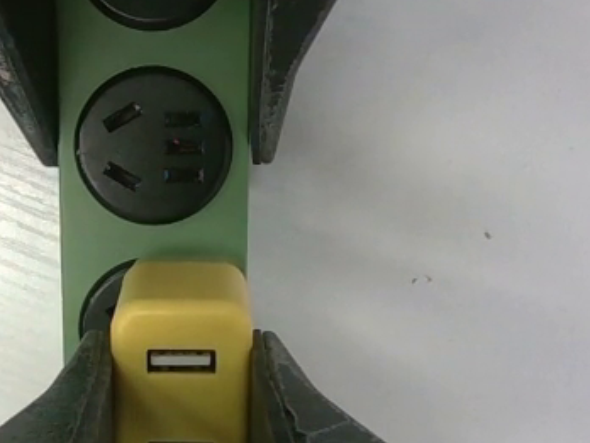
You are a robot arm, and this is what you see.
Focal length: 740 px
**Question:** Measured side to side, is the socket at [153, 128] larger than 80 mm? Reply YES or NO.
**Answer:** NO

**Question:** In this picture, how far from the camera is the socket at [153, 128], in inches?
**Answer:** 6.6

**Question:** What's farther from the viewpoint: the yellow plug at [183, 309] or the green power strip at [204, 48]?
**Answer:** green power strip

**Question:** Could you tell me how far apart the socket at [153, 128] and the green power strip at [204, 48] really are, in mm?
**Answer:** 21

